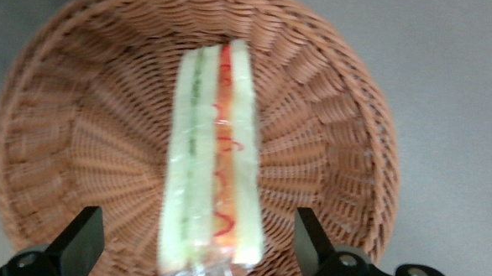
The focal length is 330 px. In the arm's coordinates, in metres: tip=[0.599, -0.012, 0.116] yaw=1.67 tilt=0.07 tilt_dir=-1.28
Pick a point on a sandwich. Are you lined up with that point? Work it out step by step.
Sandwich: at (211, 170)
Spot straight below the gripper: (201, 211)
Gap right in the picture ≈ 0.004 m
Gap up in the picture ≈ 0.016 m
Picture right, in the arm's axes = (cos(yaw), sin(yaw)) = (cos(1.67), sin(1.67)) = (-0.099, 0.995)
Picture up, in the arm's axes = (-sin(yaw), cos(yaw)) = (-0.995, -0.099)
Move = gap right × picture right + gap up × picture up = 0.004 × (-0.099, 0.995) + 0.016 × (-0.995, -0.099) = (-0.016, 0.002) m
Goal = tip + move = (0.599, -0.012) + (-0.016, 0.002) = (0.583, -0.010) m
Length of the move = √((-0.016)² + 0.002²) = 0.016 m
Lined up (within 0.02 m)? 0.016 < 0.02, so yes
